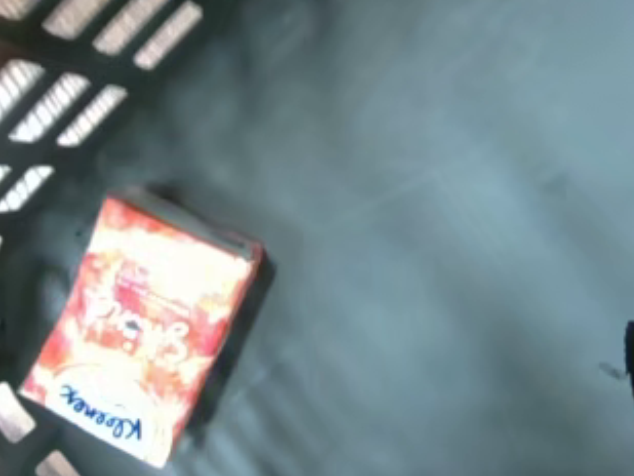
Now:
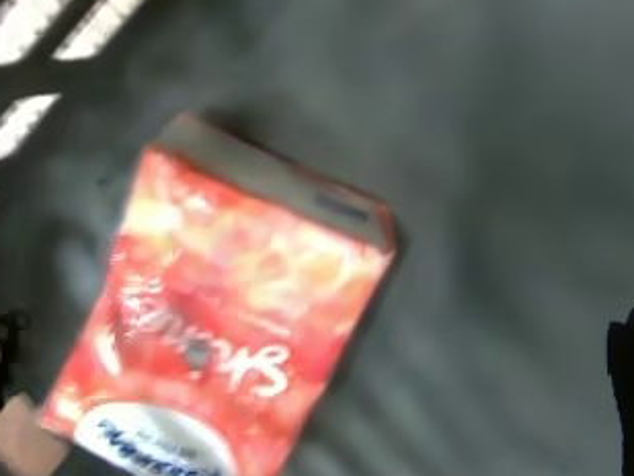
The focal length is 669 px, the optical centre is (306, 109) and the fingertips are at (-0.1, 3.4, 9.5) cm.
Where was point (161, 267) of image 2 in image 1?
[110, 272]
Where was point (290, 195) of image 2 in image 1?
[195, 229]
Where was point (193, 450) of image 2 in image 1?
[125, 403]
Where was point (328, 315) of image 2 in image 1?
[214, 302]
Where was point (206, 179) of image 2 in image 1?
[141, 214]
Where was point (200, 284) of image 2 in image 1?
[134, 281]
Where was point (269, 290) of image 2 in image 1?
[177, 284]
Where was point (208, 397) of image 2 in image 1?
[136, 361]
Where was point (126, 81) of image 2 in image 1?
[96, 164]
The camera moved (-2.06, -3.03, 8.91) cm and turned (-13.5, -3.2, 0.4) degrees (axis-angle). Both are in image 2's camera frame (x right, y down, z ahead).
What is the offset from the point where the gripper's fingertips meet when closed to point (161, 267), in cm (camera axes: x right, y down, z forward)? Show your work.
Same point in image 1: (110, 272)
Lens distortion: small
With the camera's turn undone = (110, 272) rotated by (13.5, 3.2, -0.4) degrees = (156, 111)
Parallax in y = 111 - 267 = -156 px
Pixels from centre = 111 - 109 = 2 px
Depth = (focal length · move down - pixels from centre · move ahead) / parallax = (669 · (-3.03) - 2 · 8.91) / (-156) = (-2027.07 - 17.82) / (-156) = -2044.89 / (-156) = 13.1 cm
Right of the camera = (x - centre x) · depth / focal length = (161 - 306) · 13.1 / 669 = -2.8 cm
Down from the camera = (y - centre y) · depth / focal length = (267 - 109) · 13.1 / 669 = 3.1 cm
Offset = (right, down, depth) - fingertips = (-2.8, 3.1, 13.1) - (-0.1, 3.4, 9.5) = (-2.7, -0.3, 3.6) cm
Would the fingertips close on that exact spot? no
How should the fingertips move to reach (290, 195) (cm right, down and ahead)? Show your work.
Same point in image 1: (195, 229)
Lens distortion: small
With the camera's turn undone = (195, 229) rotated by (13.5, 3.2, -0.4) degrees = (235, 70)
Parallax in y = 70 - 195 = -125 px
Pixels from centre = 70 - 109 = -39 px
Depth = (focal length · move down - pixels from centre · move ahead) / parallax = (669 · (-3.03) - (-39) · 8.91) / (-125) = (-2027.07 - (-347.49)) / (-125) = -1679.58 / (-125) = 13.4 cm
Right of the camera = (x - centre x) · depth / focal length = (290 - 306) · 13.4 / 669 = -0.3 cm
Down from the camera = (y - centre y) · depth / focal length = (195 - 109) · 13.4 / 669 = 1.7 cm
Offset = (right, down, depth) - fingertips = (-0.3, 1.7, 13.4) - (-0.1, 3.4, 9.5) = (-0.2, -1.7, 3.9) cm
Would the fingertips close on that exact spot? no
